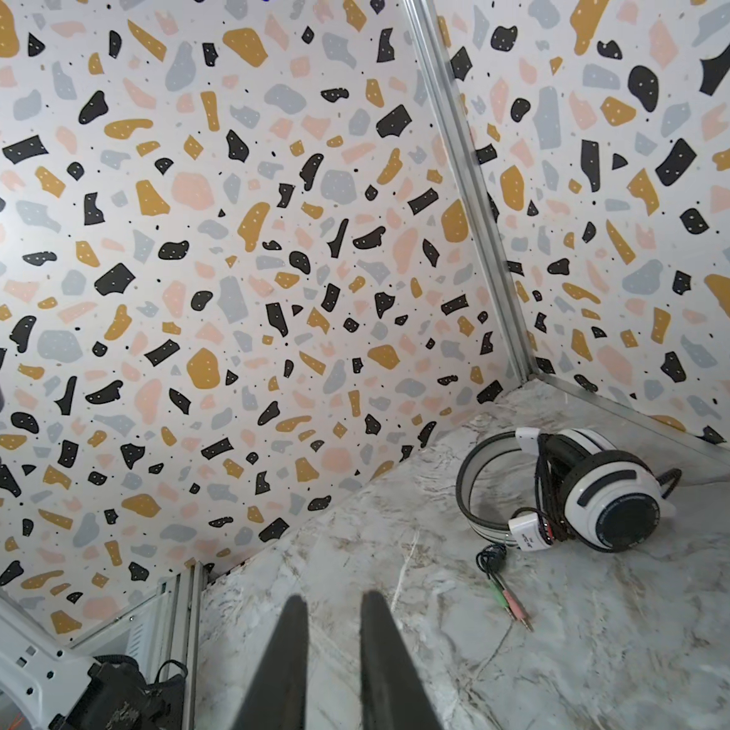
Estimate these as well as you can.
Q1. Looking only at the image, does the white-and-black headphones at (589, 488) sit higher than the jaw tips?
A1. yes

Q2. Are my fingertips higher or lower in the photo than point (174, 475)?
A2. lower

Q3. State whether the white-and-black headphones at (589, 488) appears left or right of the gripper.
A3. right

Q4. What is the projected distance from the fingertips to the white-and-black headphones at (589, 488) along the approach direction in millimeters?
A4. 277

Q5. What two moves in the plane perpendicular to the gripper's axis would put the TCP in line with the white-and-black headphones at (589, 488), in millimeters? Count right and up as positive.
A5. (269, -210)

